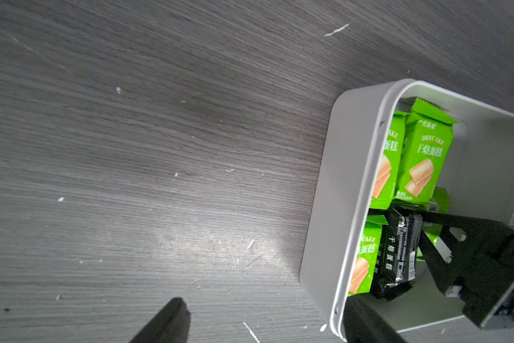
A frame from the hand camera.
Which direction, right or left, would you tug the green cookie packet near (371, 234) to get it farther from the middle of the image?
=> Right
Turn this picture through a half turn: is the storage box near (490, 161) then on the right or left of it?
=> Left
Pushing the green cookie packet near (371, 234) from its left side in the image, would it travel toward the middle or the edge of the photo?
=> The edge
